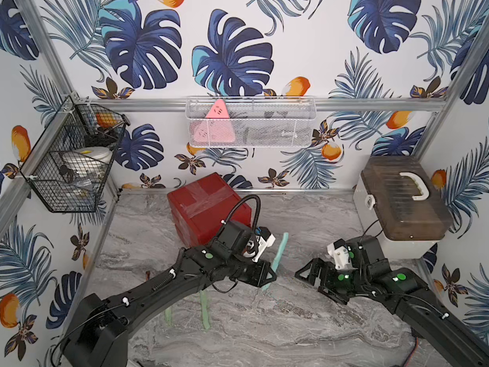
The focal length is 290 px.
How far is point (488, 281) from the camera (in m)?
0.800
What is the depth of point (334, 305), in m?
0.929
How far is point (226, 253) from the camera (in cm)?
63.6
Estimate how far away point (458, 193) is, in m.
0.915
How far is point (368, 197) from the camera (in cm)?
102.0
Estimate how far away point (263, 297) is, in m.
0.946
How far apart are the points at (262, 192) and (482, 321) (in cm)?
85.1
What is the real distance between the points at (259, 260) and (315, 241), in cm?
43.6
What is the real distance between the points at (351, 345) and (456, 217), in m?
0.520
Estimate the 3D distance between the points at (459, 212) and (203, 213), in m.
0.787
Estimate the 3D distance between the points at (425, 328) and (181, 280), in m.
0.433
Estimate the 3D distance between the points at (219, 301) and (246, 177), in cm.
53.7
